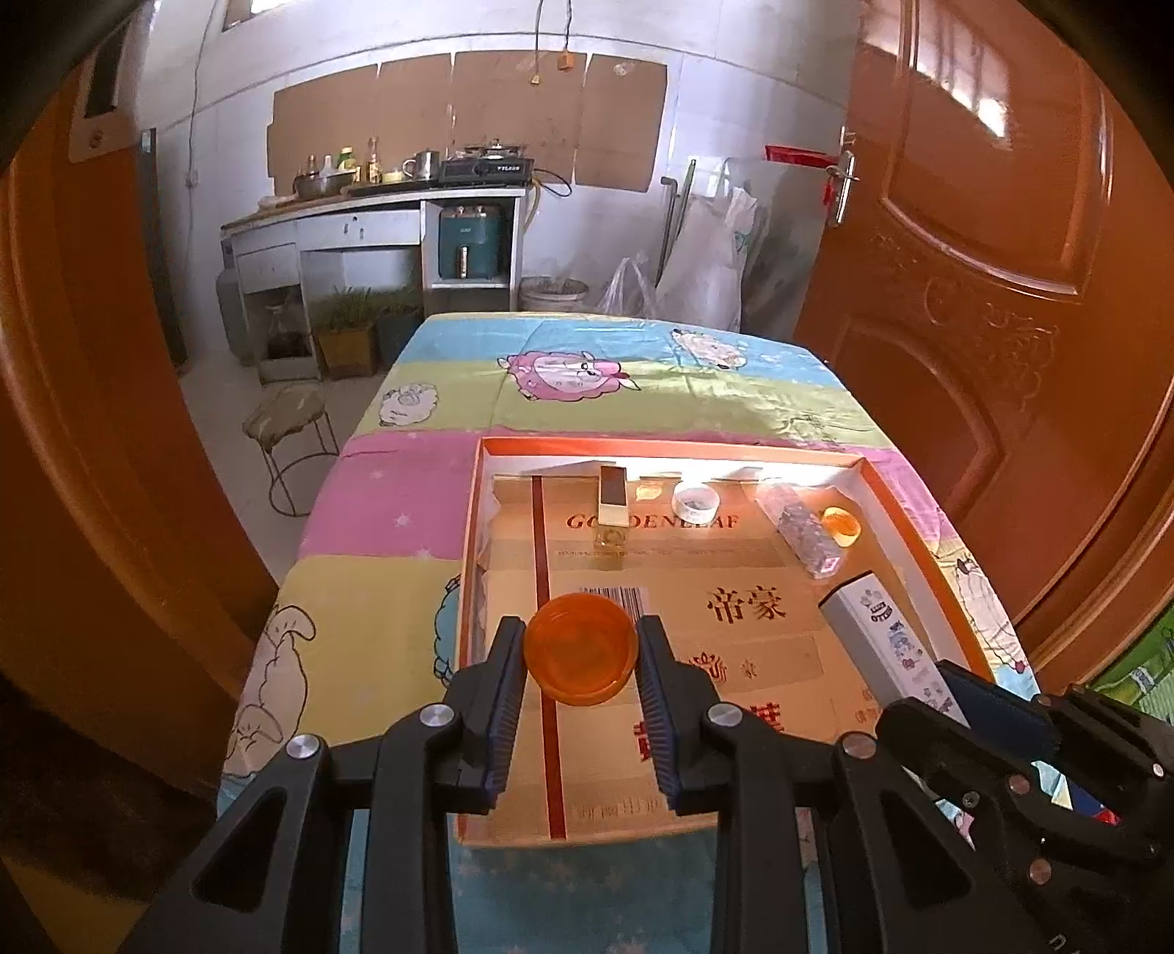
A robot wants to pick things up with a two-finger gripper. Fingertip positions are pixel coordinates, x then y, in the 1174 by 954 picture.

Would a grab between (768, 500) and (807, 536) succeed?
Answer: No

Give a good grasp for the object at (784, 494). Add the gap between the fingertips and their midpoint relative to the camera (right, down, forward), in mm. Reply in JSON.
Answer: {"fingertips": [[761, 540], [834, 534]], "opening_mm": 65, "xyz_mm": [143, 16, 274]}

